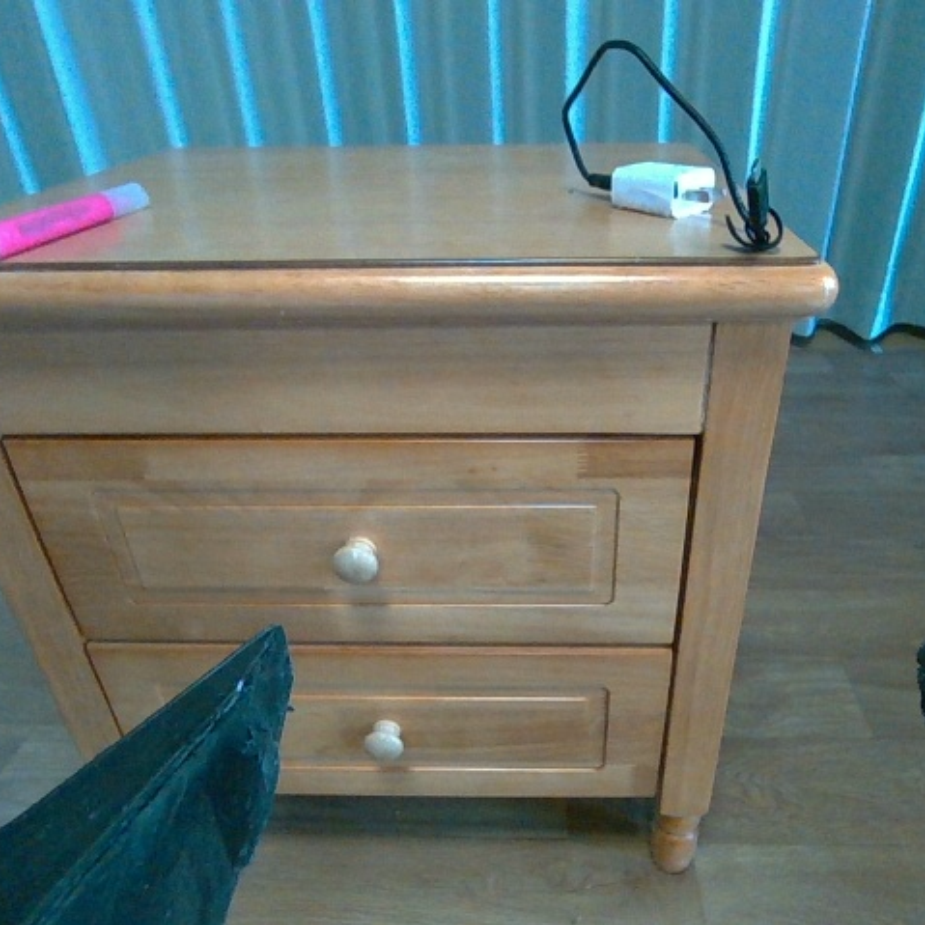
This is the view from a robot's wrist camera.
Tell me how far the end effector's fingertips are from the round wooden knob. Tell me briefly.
Distance is 34.0 cm.

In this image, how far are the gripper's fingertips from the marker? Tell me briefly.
It measures 41.5 cm.

